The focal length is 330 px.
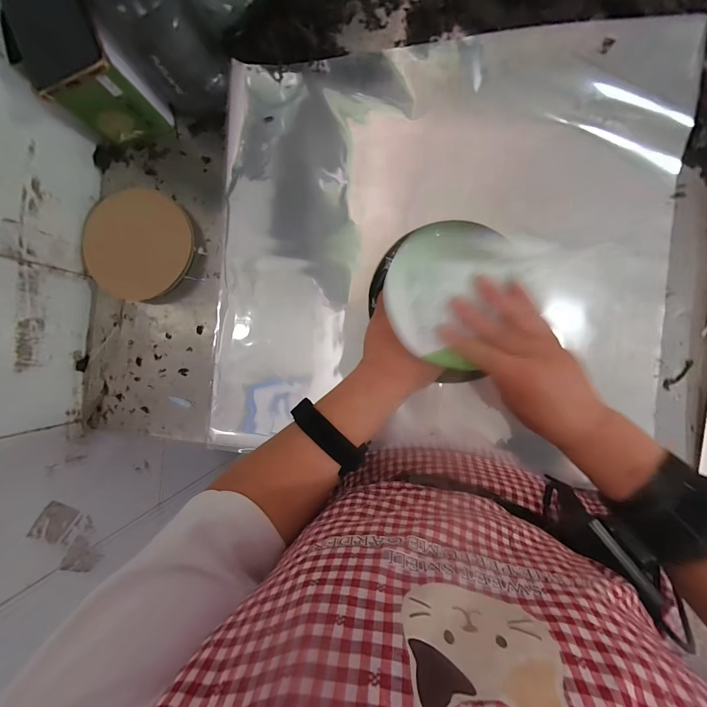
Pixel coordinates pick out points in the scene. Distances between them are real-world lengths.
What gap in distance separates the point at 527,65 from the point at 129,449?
2.554ft

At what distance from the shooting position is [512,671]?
133 millimetres

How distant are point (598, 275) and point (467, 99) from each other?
0.27 meters

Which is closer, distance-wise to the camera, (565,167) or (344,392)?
(344,392)

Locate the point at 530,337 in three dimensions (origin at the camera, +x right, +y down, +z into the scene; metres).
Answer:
(0.143, -0.013, 0.266)

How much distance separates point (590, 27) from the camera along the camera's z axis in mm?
346

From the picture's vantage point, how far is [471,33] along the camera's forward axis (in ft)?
1.29

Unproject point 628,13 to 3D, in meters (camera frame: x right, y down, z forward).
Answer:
(0.290, -0.358, 0.347)

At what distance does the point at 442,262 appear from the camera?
27.1 centimetres

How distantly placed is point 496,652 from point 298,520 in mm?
158

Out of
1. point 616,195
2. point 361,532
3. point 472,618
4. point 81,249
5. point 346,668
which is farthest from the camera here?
point 81,249

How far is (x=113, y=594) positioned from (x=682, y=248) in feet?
1.94

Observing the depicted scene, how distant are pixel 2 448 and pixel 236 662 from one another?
1.350 ft

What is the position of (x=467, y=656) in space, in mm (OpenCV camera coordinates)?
(48, 128, 139)

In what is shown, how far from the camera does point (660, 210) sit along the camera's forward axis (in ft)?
1.20

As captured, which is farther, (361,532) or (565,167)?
(565,167)

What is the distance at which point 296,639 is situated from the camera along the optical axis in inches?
5.60

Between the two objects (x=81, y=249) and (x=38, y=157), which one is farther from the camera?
(x=81, y=249)

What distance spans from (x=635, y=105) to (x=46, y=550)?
88.6cm

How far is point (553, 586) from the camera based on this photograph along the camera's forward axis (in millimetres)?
181

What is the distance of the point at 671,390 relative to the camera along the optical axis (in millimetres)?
370

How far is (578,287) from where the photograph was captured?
0.41 m

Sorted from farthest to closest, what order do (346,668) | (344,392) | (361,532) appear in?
(344,392)
(361,532)
(346,668)
